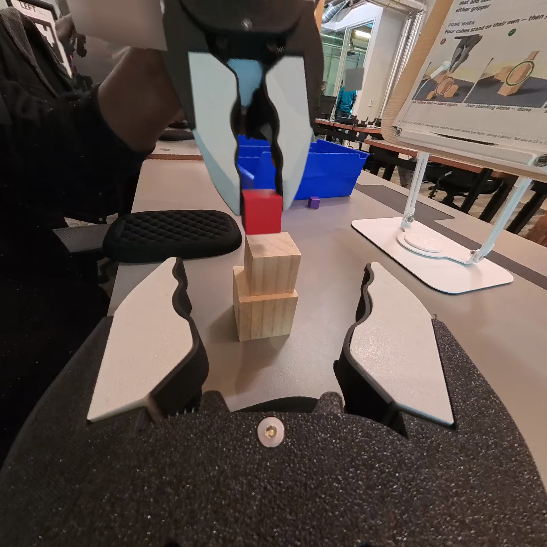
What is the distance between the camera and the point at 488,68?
0.912 ft

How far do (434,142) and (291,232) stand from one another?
0.236m

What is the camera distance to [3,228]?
23.4 cm

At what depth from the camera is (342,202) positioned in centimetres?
55.8

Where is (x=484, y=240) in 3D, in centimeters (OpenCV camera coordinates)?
(42.3, -6.7, 46.0)

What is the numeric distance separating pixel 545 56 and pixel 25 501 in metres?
0.465

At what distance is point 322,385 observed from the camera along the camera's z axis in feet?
0.616

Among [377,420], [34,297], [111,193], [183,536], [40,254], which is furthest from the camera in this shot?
[111,193]

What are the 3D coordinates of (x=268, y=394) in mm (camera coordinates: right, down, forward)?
(-4, 94, 178)

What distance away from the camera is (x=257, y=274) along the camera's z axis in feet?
0.580

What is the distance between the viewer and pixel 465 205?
1366 mm

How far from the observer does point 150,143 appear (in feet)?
0.870

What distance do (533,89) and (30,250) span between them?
22.43 inches

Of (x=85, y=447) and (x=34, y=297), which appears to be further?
(x=34, y=297)

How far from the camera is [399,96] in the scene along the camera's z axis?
1.247 ft

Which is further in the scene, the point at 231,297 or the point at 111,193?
the point at 111,193

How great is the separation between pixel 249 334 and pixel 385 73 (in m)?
6.659
